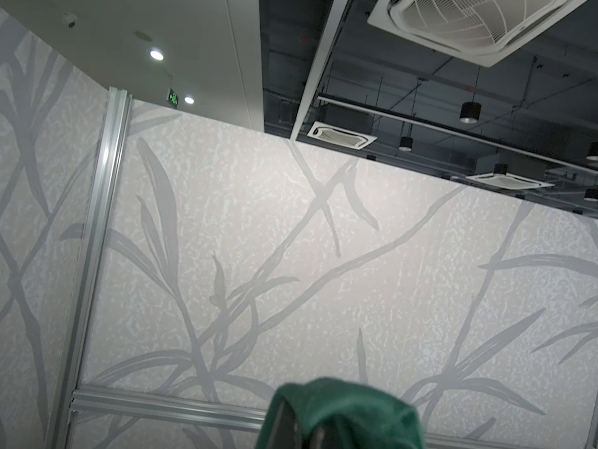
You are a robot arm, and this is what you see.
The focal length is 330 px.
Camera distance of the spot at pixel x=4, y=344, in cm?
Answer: 47.4 cm.
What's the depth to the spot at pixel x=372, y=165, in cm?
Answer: 70.7 cm.
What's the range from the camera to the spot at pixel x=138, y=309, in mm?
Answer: 669 mm.
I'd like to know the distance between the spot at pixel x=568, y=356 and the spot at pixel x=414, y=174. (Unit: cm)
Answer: 57.8 cm.
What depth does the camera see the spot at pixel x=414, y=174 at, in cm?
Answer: 71.8 cm.
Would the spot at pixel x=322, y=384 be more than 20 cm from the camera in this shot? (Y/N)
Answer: N.
